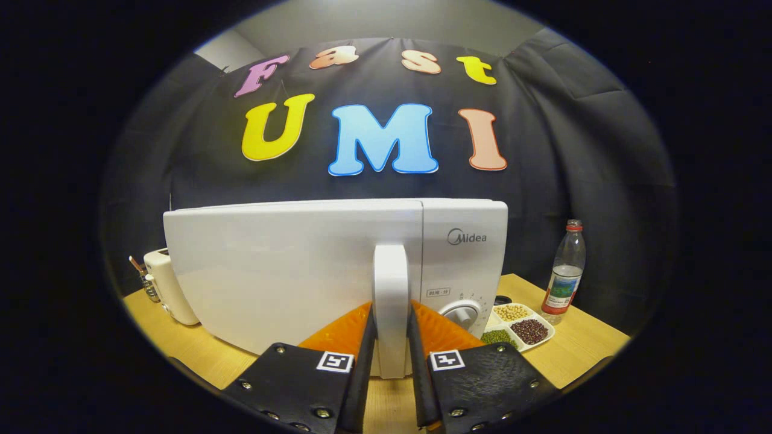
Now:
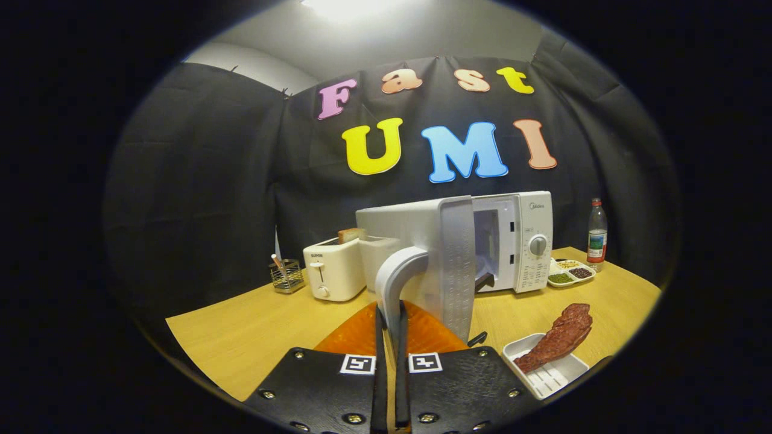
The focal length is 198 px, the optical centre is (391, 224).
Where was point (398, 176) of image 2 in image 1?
[293, 165]
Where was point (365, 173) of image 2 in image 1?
[256, 159]
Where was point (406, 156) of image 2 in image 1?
[307, 140]
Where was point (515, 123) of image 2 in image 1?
[461, 111]
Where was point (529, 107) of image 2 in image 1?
[485, 98]
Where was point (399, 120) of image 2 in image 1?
[311, 97]
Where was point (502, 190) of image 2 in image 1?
[426, 192]
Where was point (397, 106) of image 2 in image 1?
[317, 82]
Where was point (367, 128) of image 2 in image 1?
[273, 105]
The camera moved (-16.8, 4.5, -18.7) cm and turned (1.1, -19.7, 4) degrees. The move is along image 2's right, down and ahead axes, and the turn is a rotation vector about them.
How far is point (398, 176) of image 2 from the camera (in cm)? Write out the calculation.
Same point in image 1: (293, 165)
Lens distortion: too large to triangulate
Depth by eye ≈ 82.5 cm
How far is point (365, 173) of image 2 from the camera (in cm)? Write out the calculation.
Same point in image 1: (256, 159)
Lens distortion: too large to triangulate
Depth by eye ≈ 86.3 cm
